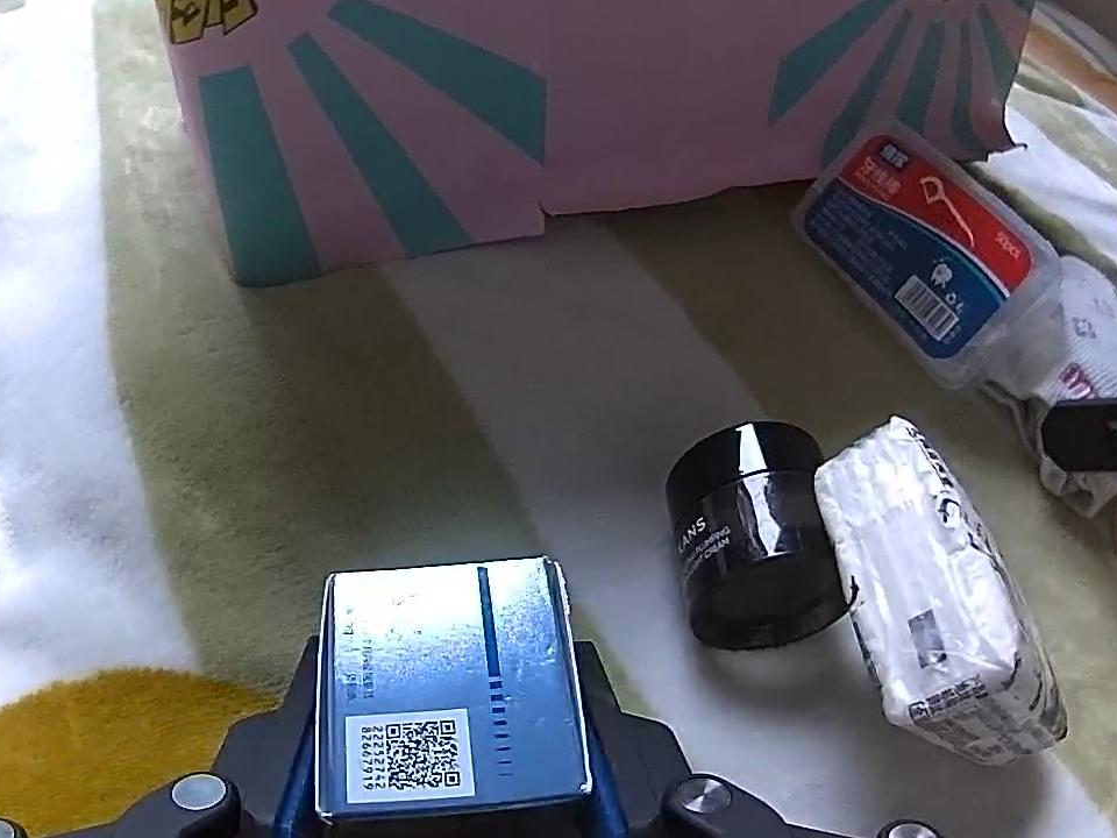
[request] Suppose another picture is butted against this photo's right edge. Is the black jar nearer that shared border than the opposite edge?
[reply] yes
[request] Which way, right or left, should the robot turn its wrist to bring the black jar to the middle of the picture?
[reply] right
